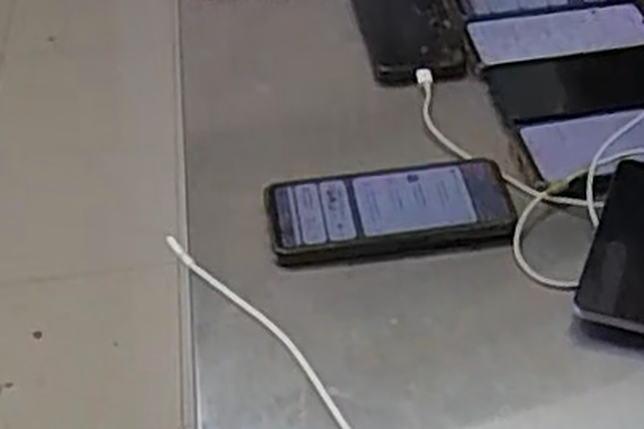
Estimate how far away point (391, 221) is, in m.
0.686
